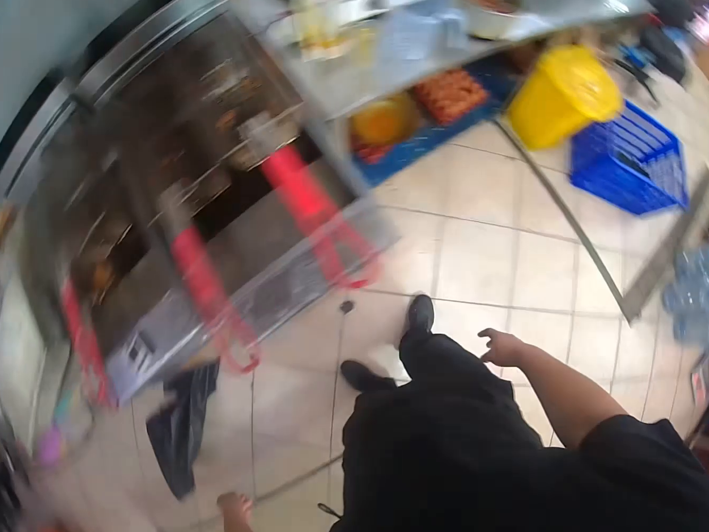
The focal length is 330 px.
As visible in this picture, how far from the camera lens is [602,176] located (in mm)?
1429

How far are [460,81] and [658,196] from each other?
143.0 cm

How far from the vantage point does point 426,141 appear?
146.5cm

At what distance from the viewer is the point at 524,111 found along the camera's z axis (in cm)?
131.0

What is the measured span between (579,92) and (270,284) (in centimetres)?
145.0

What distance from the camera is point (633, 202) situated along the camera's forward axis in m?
1.414

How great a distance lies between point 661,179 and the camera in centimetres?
127.5

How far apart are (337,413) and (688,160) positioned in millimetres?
3138

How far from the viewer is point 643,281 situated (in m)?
1.442

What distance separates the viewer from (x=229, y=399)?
4.883 ft

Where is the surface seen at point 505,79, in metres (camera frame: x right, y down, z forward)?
(0.728, -0.958, 1.327)

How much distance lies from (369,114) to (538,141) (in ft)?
2.721

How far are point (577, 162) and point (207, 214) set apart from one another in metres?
1.862

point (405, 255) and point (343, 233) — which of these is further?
point (405, 255)

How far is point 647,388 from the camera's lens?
1344 millimetres

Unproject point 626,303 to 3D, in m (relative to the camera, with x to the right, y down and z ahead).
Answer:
(1.607, 0.236, 1.445)

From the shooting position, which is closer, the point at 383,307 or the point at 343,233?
the point at 343,233

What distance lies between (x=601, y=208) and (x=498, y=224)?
0.766m

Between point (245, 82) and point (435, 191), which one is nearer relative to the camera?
point (245, 82)

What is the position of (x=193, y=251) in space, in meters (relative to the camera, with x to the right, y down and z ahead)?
(-0.211, -0.017, 0.388)

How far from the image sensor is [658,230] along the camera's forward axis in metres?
1.467
